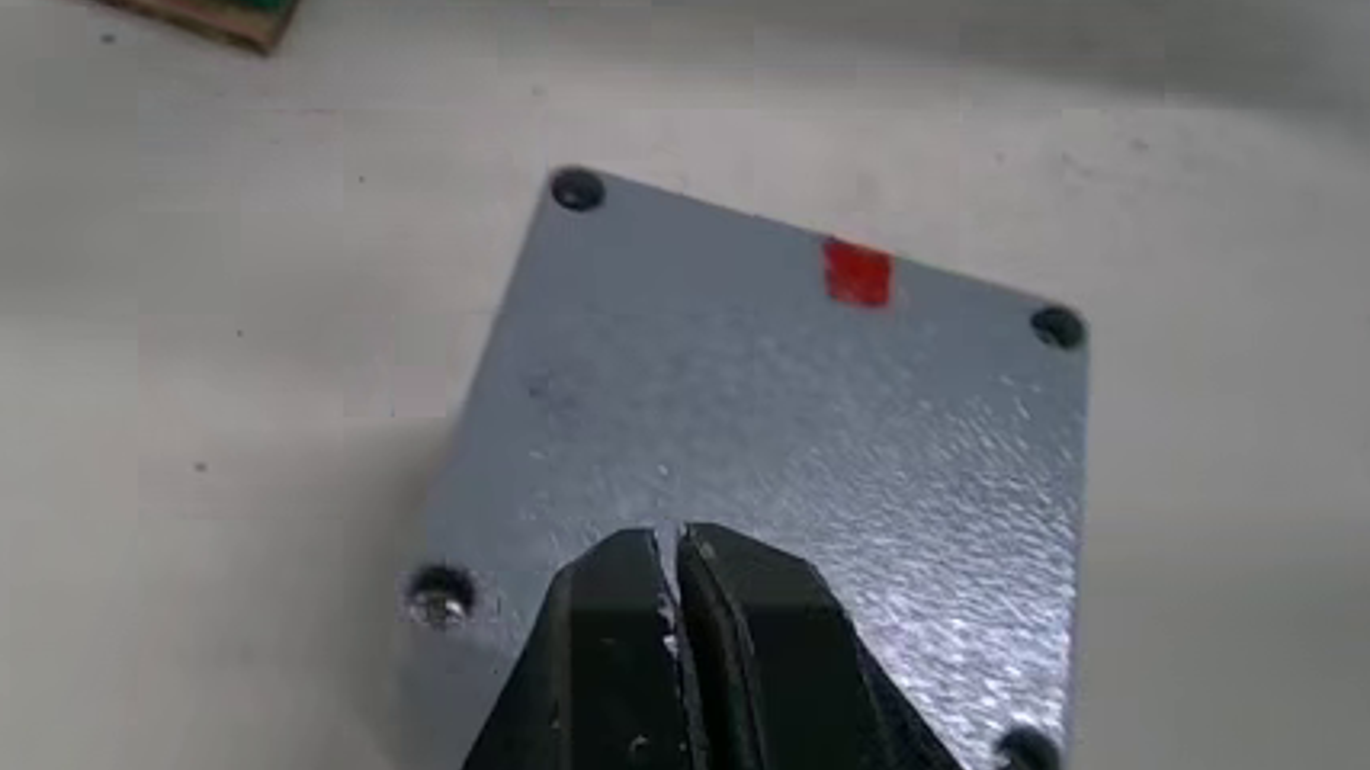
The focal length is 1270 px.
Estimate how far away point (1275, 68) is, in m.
0.294
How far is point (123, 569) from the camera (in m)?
0.190
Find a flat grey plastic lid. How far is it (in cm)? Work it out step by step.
Position in the image: (806, 421)
Opposite edges: (451, 448), (1078, 527)
Span in the image = √((1078 − 451)² + (527 − 448)²) = 632 px
Real span ≈ 7.6 cm
Distance = focal length × real span / span in the image = 1270 × 7.6 / 632 = 15.3 cm
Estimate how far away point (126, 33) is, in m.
0.246
